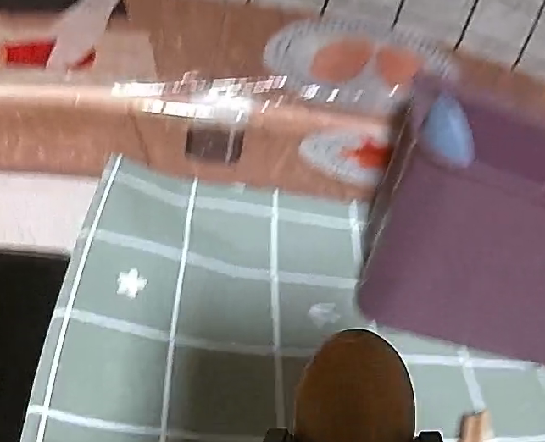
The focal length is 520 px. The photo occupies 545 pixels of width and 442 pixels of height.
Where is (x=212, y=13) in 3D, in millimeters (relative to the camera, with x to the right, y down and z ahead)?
(-35, -114, 271)

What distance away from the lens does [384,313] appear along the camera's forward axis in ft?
0.840

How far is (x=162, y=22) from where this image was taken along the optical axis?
273 millimetres

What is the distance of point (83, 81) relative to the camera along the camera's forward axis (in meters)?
0.290

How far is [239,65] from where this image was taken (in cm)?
29.1

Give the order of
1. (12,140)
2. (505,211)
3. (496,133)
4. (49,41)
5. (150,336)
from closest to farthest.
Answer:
1. (505,211)
2. (150,336)
3. (496,133)
4. (49,41)
5. (12,140)

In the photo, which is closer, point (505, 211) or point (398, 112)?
point (505, 211)

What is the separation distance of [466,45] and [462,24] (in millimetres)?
13

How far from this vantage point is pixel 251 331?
24.5cm

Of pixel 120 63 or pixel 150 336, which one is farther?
pixel 120 63

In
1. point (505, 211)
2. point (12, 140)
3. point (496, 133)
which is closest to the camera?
point (505, 211)

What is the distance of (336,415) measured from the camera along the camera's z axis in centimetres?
11.6

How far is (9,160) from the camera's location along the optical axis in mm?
304

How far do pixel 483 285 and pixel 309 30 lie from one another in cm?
16.5

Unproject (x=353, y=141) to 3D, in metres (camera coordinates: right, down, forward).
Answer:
(0.048, -0.048, 0.310)

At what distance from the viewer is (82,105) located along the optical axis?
291 mm

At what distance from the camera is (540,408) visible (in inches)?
9.19

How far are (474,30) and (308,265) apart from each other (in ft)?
0.553

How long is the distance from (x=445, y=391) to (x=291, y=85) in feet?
0.621

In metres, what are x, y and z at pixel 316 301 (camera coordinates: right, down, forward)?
(0.023, 0.042, 0.269)

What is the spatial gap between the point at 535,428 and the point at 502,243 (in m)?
0.100

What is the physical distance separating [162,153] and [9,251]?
107mm

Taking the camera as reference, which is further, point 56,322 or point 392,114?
point 392,114
